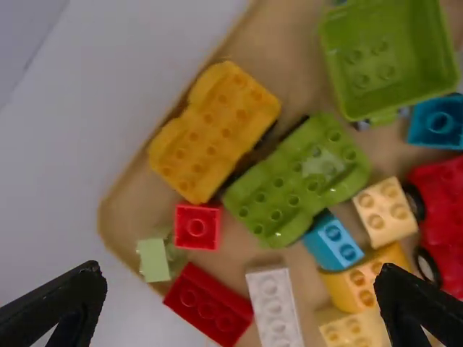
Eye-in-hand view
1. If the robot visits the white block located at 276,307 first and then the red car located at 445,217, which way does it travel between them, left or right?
Right
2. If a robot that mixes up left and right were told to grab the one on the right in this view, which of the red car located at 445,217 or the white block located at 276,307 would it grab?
The white block
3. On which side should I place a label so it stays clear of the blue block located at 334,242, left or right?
Left
